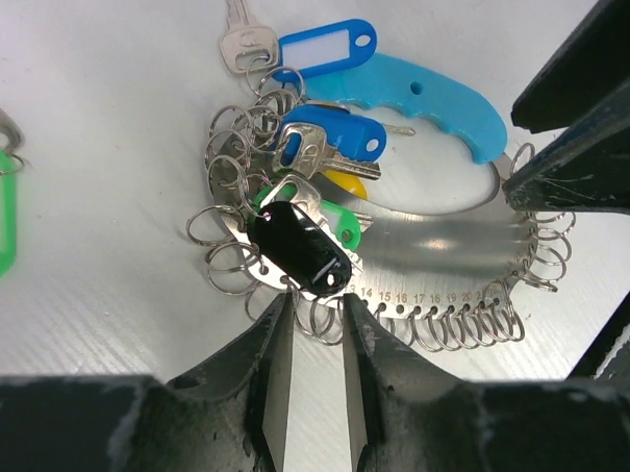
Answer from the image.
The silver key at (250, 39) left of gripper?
Yes.
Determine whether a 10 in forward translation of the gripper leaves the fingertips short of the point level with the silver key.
No.
